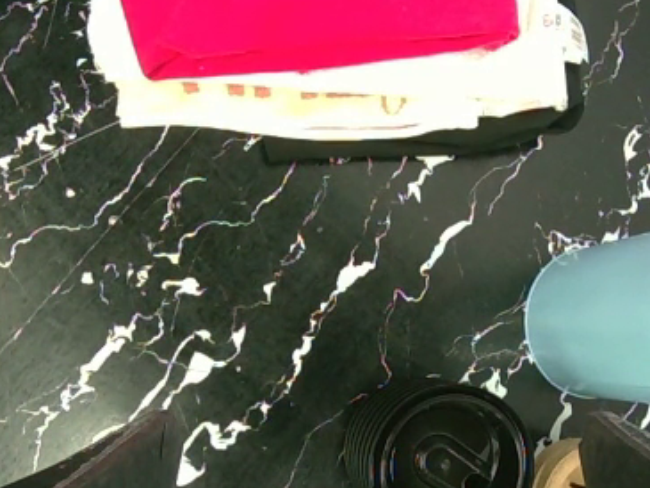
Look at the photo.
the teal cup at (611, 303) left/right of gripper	right
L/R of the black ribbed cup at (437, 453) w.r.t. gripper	right
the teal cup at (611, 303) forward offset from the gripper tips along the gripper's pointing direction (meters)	0.183
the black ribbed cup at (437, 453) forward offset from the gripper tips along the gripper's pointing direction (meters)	0.115
